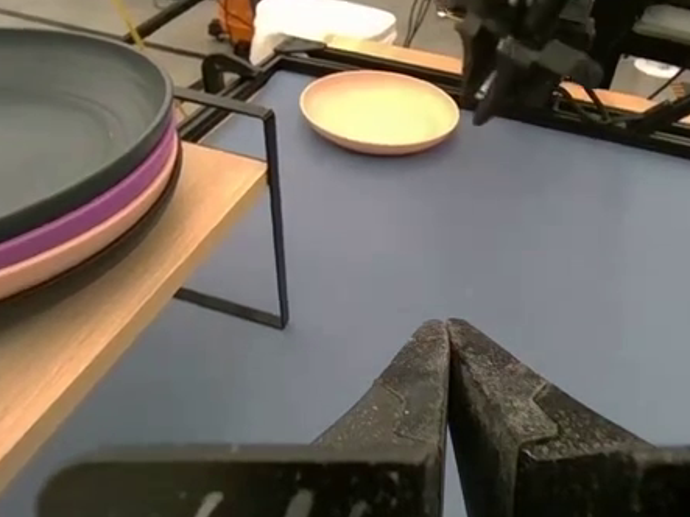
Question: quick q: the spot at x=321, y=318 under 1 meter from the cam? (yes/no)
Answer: Yes

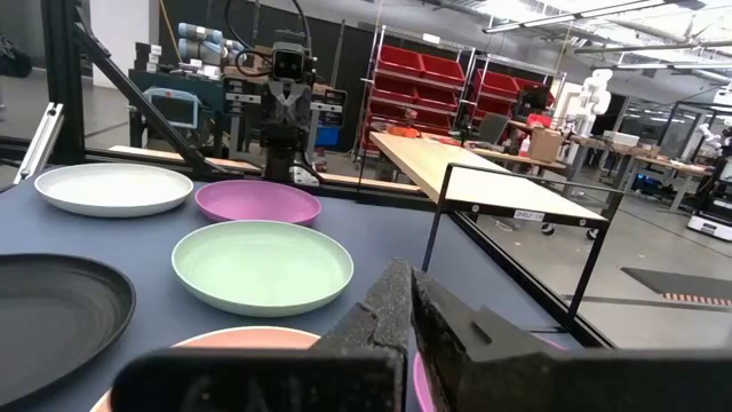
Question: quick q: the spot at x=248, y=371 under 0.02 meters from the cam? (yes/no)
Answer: No

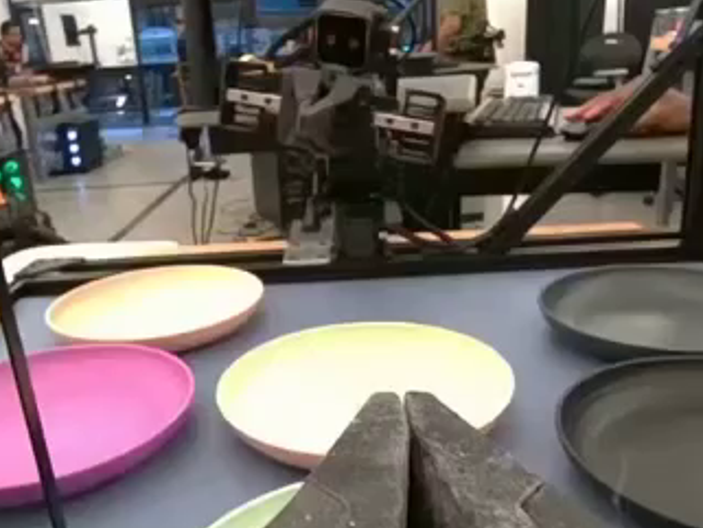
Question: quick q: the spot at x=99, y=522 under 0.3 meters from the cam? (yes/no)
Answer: No

